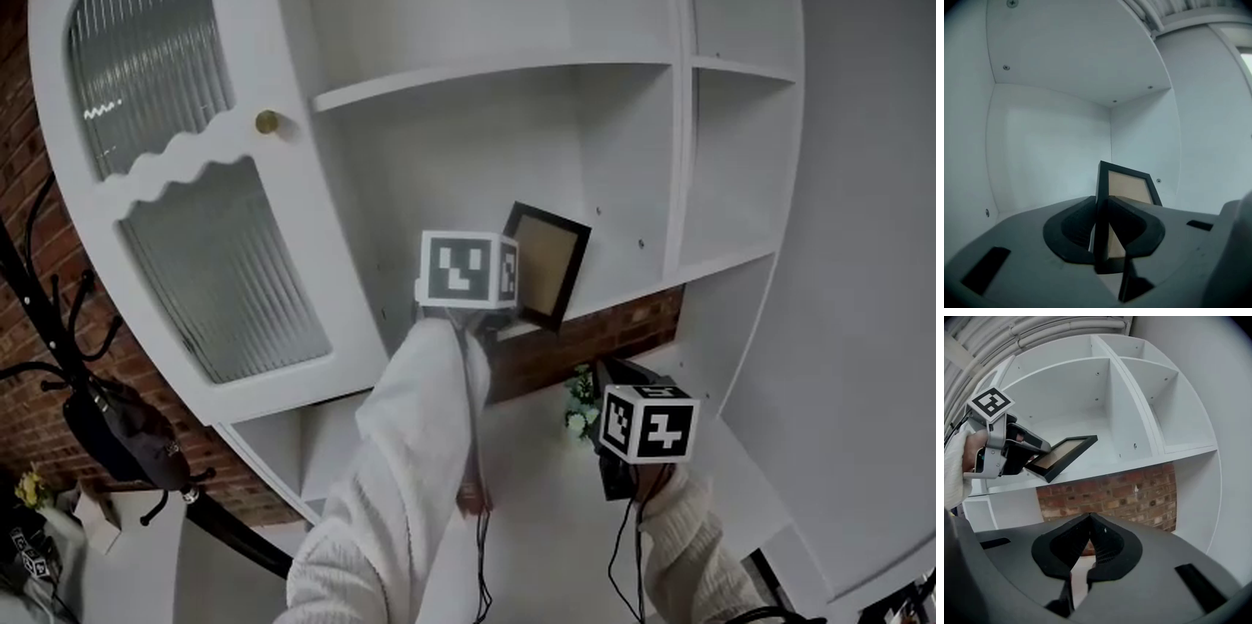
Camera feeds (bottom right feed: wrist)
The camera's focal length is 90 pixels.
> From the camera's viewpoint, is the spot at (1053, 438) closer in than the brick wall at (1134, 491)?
Yes.
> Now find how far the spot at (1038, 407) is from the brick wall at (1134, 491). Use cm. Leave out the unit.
60.2
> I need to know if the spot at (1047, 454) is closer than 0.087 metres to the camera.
No.
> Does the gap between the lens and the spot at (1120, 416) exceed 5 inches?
Yes.
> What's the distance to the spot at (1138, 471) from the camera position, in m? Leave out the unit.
0.459
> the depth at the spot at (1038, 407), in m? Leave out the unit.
0.289
